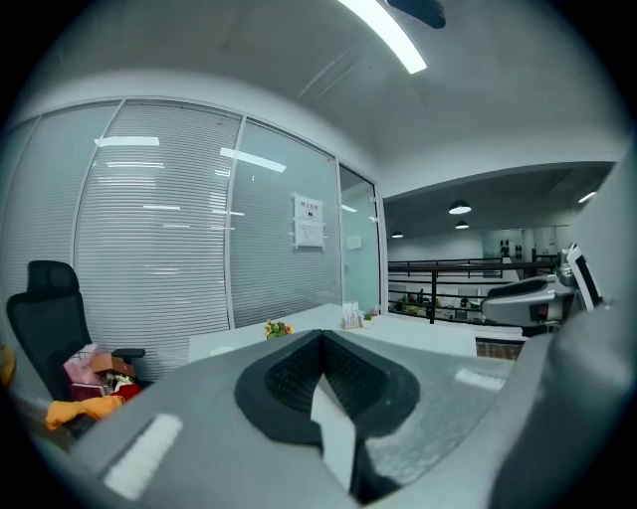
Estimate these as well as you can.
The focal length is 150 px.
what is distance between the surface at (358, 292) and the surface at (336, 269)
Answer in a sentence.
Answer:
Taking depth into account, the surface at (358, 292) and the surface at (336, 269) are 0.54 metres apart.
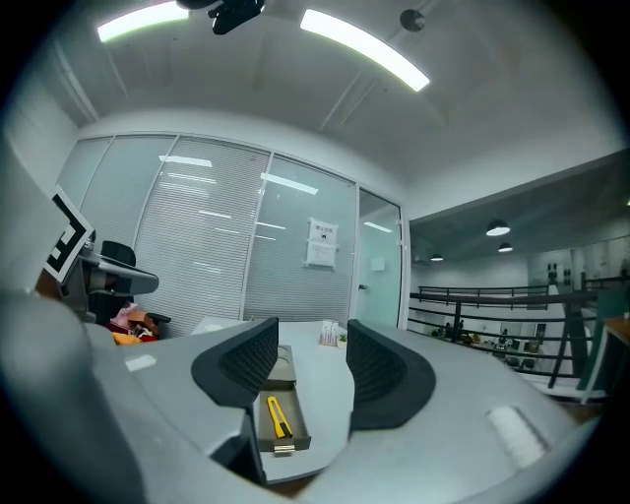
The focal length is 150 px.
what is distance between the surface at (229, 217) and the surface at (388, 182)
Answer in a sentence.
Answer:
Taking depth into account, the surface at (229, 217) and the surface at (388, 182) are 2.11 metres apart.
